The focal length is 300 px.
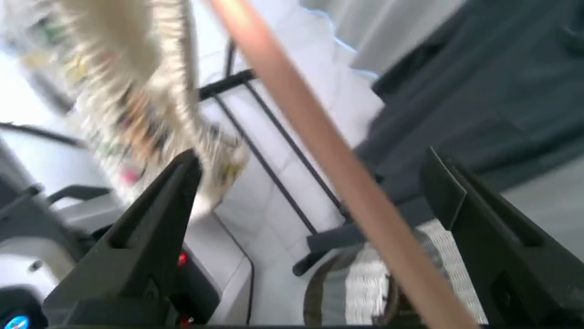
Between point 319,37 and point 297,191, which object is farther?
point 319,37

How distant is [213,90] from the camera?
1.121m

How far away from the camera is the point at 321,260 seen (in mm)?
1002

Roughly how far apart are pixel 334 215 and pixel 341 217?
29 mm

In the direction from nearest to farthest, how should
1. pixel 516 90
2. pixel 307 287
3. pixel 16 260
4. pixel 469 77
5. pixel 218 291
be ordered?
pixel 16 260 < pixel 516 90 < pixel 469 77 < pixel 218 291 < pixel 307 287

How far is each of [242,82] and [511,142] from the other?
3.349ft

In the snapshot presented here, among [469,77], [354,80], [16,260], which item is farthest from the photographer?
[354,80]

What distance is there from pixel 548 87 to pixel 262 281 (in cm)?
87.2

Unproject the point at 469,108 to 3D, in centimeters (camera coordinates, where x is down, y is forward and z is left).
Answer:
(-8.0, 42.8, -26.3)

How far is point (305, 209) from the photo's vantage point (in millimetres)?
1076

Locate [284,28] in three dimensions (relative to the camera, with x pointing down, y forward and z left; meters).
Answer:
(-0.634, 1.388, 0.025)

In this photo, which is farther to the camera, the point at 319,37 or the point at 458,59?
the point at 319,37

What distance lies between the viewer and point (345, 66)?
1.398m

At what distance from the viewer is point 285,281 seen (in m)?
0.971

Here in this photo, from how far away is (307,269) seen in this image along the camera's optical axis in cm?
97.6

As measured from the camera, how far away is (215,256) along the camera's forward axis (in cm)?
70.1

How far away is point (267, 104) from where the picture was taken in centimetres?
119.3

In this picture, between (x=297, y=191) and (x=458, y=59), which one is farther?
(x=297, y=191)

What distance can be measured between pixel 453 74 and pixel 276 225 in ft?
2.383

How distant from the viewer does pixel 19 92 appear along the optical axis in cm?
96.0

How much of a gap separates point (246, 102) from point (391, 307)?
2.927 ft

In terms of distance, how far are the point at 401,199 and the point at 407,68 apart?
0.358 meters

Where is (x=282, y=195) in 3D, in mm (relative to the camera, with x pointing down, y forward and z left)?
(114, 1075, 26)
